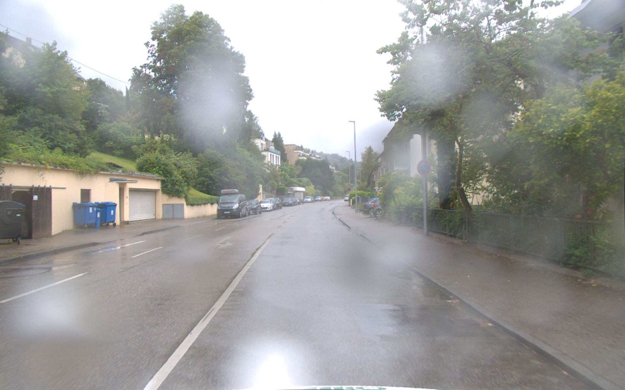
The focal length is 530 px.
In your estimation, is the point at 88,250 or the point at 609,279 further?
the point at 88,250

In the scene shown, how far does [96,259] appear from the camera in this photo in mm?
14270

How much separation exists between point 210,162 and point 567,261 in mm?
48156

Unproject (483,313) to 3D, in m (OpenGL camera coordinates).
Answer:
(2.28, -1.59, -7.21)

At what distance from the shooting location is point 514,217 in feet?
41.4

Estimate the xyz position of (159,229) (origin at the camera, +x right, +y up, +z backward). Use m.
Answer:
(-8.56, -1.96, -28.33)

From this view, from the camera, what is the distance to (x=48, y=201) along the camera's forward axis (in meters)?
25.4

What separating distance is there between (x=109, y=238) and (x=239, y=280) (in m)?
15.0

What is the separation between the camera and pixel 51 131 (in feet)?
92.6

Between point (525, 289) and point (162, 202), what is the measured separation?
35.8m

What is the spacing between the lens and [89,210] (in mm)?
27648

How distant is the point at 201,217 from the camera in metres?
44.7

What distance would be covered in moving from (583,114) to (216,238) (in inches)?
536

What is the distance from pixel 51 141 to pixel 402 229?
62.0 feet

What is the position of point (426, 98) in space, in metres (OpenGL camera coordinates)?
(3.01, 2.46, -14.53)

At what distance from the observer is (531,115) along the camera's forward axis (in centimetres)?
1017

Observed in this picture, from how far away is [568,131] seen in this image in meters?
9.43

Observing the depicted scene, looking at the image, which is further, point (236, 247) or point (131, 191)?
point (131, 191)

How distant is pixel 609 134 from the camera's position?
31.8 ft

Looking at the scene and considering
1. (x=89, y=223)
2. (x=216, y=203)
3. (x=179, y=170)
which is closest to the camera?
(x=89, y=223)

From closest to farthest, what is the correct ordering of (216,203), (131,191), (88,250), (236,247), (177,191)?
(236,247), (88,250), (131,191), (177,191), (216,203)

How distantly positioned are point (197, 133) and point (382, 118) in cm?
4441

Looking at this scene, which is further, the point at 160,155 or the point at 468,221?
the point at 160,155
